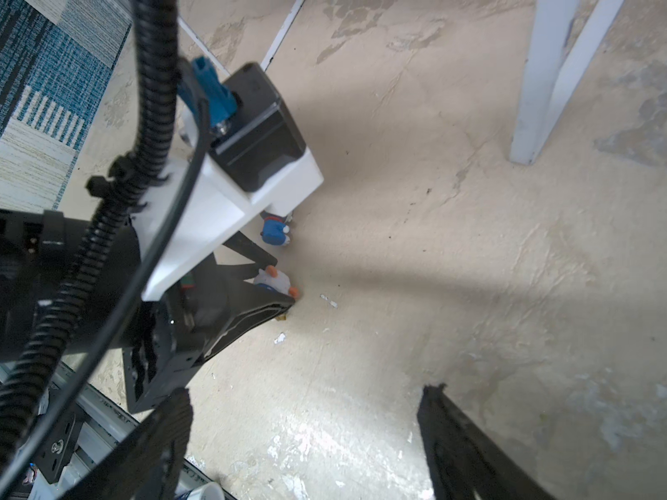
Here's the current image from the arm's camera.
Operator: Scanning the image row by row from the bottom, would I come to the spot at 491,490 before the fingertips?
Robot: Yes
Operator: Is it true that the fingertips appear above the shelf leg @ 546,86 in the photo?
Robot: No
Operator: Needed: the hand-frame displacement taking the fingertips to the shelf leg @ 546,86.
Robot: Right by 10.2 cm, then up by 9.0 cm, then forward by 7.0 cm
